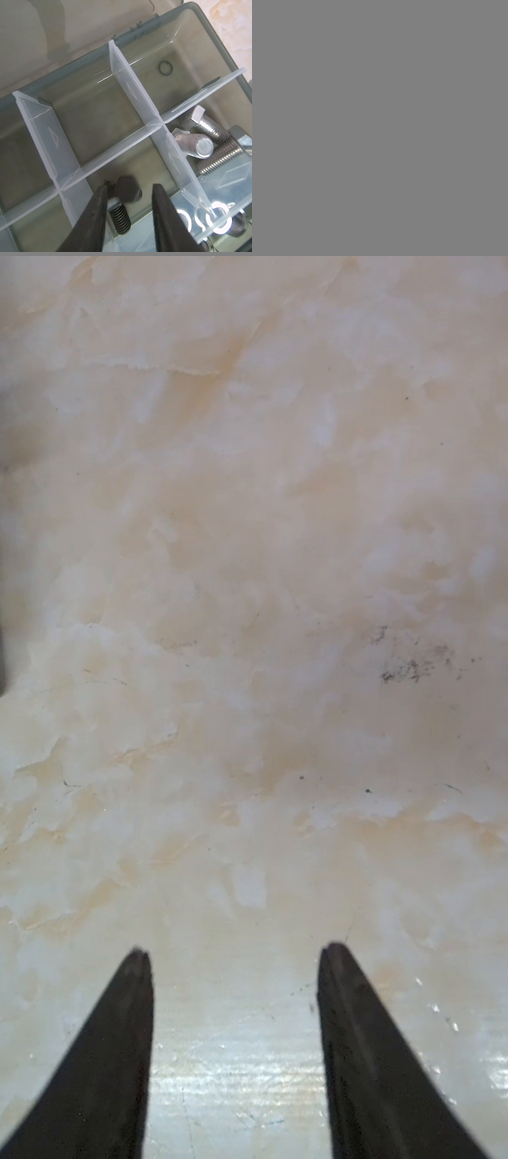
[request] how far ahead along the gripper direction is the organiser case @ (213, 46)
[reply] 7.1 centimeters
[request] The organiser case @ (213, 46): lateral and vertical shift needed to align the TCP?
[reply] right: 7.2 centimeters, then up: 7.2 centimeters
